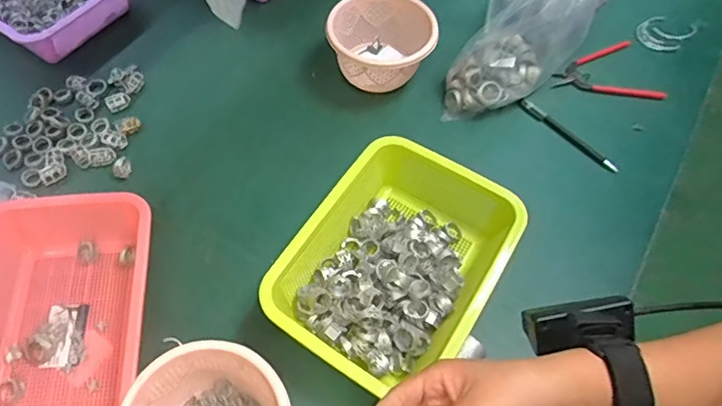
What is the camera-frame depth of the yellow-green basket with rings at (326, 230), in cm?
57.8
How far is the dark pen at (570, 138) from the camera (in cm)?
70.6
